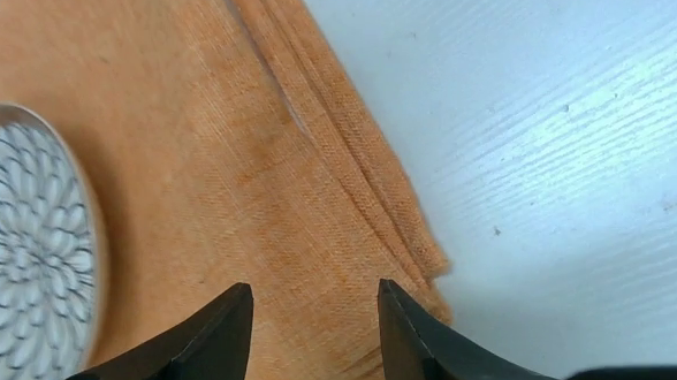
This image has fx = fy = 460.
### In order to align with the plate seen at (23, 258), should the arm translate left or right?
Left for the plate seen at (23, 258).

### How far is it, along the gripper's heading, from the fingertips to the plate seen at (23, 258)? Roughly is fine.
4 inches or so.

